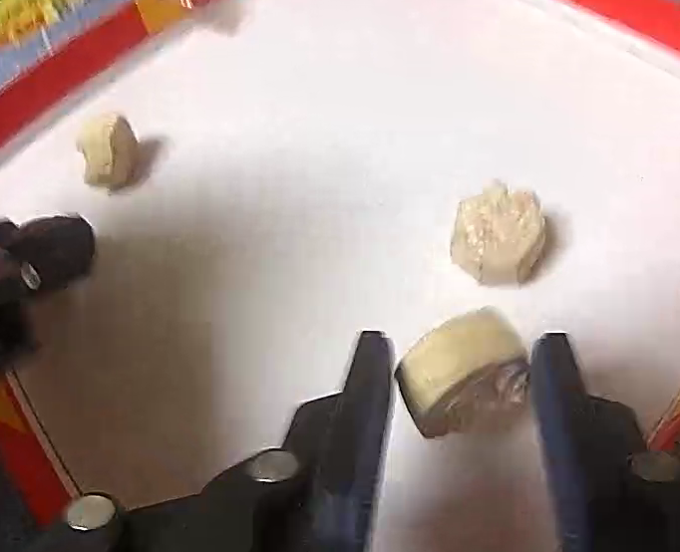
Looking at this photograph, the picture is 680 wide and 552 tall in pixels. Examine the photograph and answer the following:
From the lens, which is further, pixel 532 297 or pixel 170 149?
pixel 170 149

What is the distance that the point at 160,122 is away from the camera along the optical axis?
0.768 feet

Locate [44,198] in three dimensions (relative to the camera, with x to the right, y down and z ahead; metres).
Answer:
(-0.119, -0.027, 0.224)

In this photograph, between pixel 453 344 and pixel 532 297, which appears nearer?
pixel 453 344

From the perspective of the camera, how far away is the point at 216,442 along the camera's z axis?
0.160m

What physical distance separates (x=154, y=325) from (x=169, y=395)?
2.4 cm

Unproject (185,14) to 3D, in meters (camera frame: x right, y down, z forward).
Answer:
(-0.076, -0.119, 0.263)

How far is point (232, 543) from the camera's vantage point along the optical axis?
2.69 inches

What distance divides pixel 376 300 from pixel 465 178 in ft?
0.168

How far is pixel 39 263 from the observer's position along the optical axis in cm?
15.8

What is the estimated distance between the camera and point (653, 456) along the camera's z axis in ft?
0.243

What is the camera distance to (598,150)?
18.8cm

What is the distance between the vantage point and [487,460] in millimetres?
144

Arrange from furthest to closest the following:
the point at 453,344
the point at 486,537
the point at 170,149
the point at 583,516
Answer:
the point at 170,149
the point at 486,537
the point at 453,344
the point at 583,516

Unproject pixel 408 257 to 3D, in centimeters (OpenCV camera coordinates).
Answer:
(2.0, -0.5, 18.0)

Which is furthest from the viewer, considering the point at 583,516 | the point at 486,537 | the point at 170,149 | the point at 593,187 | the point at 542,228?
the point at 170,149

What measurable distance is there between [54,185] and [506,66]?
185mm

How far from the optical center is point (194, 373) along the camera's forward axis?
0.565 feet

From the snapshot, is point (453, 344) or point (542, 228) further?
point (542, 228)

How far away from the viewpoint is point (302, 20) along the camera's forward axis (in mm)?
256

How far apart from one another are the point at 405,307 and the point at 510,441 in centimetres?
4.8

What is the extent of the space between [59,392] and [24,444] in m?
0.028

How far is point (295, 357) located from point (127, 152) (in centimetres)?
10.3
